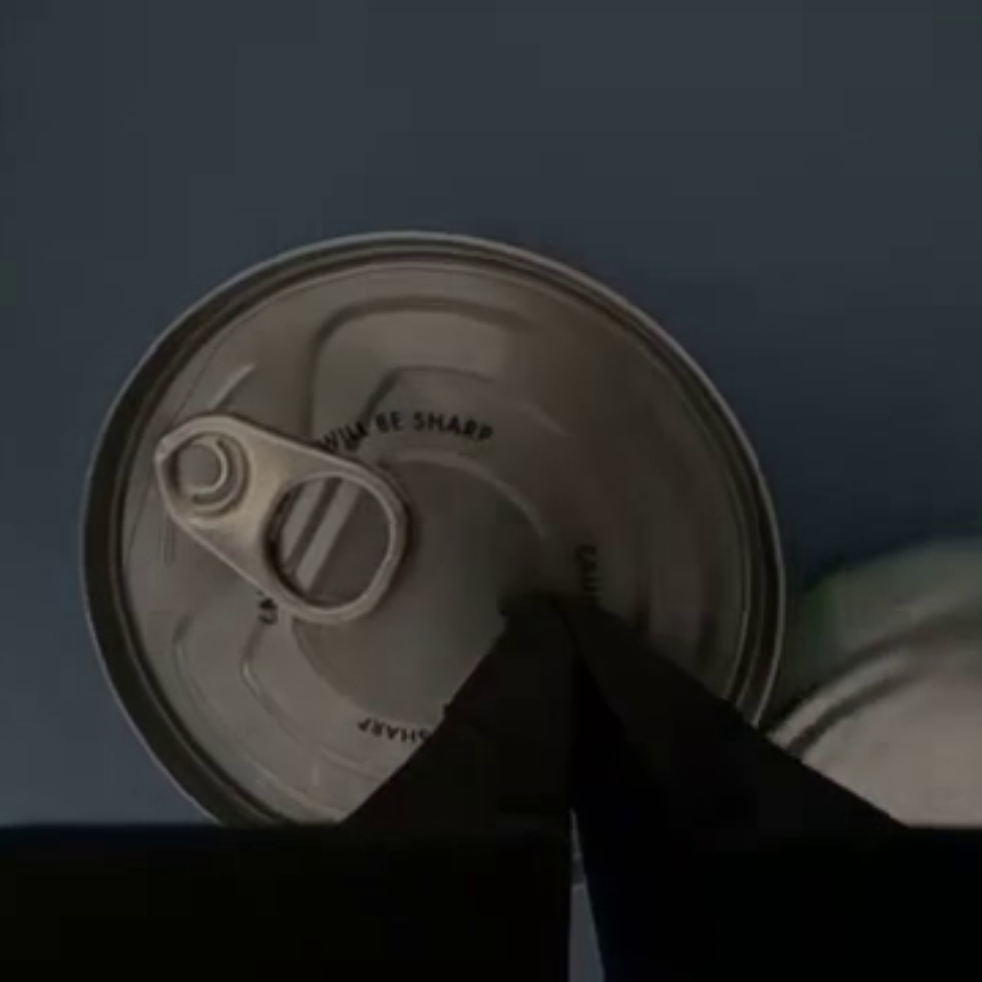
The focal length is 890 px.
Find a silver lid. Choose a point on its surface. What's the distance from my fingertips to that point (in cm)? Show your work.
Where the fingertips would meet: pixel (584, 652), depth ≈ 11.0 cm
Silver lid: pixel (426, 353), depth ≈ 10.8 cm
Forward = object depth − fingertip depth = 10.8 − 11.0 = -0.2 cm
Right of the fingertips ≈ -1.9 cm
Down from the fingertips ≈ -3.7 cm
Distance = √(forward² + right² + down²) = √((-0.2)² + (-1.9)² + (-3.7)²) = 4.2 cm
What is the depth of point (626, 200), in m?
0.119
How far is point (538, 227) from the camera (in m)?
0.121
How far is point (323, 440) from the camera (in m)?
0.107
